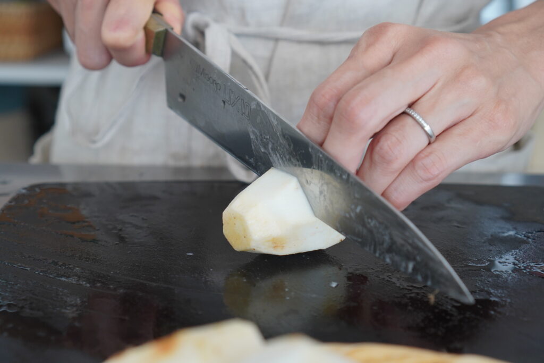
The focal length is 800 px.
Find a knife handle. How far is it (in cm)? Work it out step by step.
Position in the image: (155, 33)
Edges: (154, 53), (158, 13)
Size in pixels = sqrt((158 - 154)**2 + (53 - 13)**2) = 40 px
Physical size ~ 2.3 cm
Depth = focal length * physical size / size in pixels = 800 * 2.3 / 40 = 46.0 cm
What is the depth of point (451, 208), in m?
0.453
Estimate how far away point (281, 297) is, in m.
0.356
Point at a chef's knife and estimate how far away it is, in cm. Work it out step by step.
Position in the image: (295, 158)
Edges: (148, 44), (472, 302)
Size in pixels = sqrt((472 - 148)**2 + (302 - 44)**2) = 414 px
Physical size ~ 19.8 cm
Depth = focal length * physical size / size in pixels = 800 * 19.8 / 414 = 38.3 cm
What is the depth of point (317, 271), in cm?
37.6
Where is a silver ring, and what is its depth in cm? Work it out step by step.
Position in the image: (422, 124)
Edges: (407, 107), (434, 139)
Size in pixels = sqrt((434 - 407)**2 + (139 - 107)**2) = 42 px
Physical size ~ 1.9 cm
Depth = focal length * physical size / size in pixels = 800 * 1.9 / 42 = 36.2 cm
